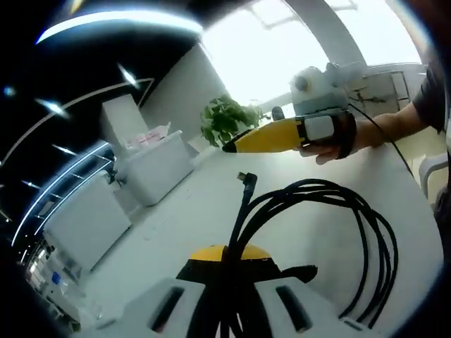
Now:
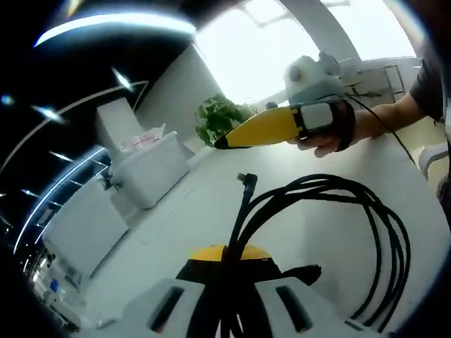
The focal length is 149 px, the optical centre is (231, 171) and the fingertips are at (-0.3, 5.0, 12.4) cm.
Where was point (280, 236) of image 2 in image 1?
[280, 237]
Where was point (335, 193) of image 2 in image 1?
[329, 197]
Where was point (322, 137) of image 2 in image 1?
[323, 147]
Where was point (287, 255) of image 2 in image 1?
[286, 255]
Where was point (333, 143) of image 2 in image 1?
[334, 152]
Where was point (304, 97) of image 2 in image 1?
[308, 107]
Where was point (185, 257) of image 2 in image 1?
[186, 256]
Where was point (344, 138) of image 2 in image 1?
[344, 146]
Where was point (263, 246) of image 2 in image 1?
[263, 246]
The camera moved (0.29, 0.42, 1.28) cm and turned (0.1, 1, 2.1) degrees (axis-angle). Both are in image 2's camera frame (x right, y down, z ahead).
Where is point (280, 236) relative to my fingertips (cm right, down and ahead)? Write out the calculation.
In image 1: (280, 237)
Lens distortion: too large to triangulate
Depth: about 16.9 cm
Right of the camera: about 6.3 cm
Down from the camera: about 8.2 cm
Offset = (right, down, depth) - fingertips = (6.3, 8.2, 16.9) - (-0.3, 5.0, 12.4) = (6.6, 3.2, 4.5) cm
Would closing now pinch that exact spot? no
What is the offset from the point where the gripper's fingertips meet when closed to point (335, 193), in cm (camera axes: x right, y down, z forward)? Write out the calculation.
In image 1: (329, 197)
Lens distortion: too large to triangulate
Depth: about 16.9 cm
Right of the camera: about 14.6 cm
Down from the camera: about 3.1 cm
Offset = (right, down, depth) - fingertips = (14.6, 3.1, 16.9) - (-0.3, 5.0, 12.4) = (14.9, -1.9, 4.5) cm
Would closing now pinch that exact spot? no
